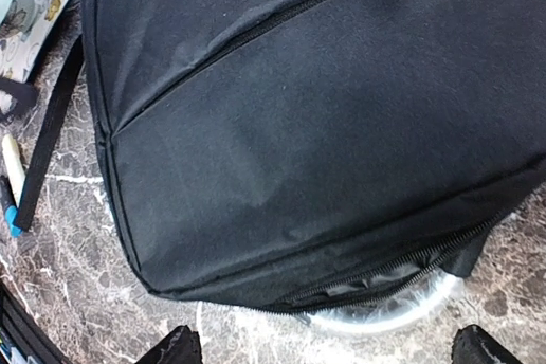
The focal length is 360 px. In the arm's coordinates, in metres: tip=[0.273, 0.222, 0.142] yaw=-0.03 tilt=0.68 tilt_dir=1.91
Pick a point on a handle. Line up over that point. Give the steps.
Handle: at (388, 314)
Where the gripper would land: (383, 287)
Gap right in the picture ≈ 0.001 m
Gap up in the picture ≈ -0.021 m
Picture right, in the arm's axes = (cos(yaw), sin(yaw)) = (cos(-0.03), sin(-0.03)) = (1.000, -0.030)
Picture up, in the arm's axes = (-sin(yaw), cos(yaw)) = (0.030, 1.000)
Move = gap right * picture right + gap up * picture up = 0.001 * (1.000, -0.030) + (-0.021) * (0.030, 1.000) = (0.000, -0.021) m
Target = tip + move = (0.273, 0.222) + (0.000, -0.021) = (0.273, 0.201) m
Length of the move = sqrt(0.000^2 + (-0.021)^2) = 0.021 m
Already lined up (within 0.02 m)? 0.021 >= 0.02, so no
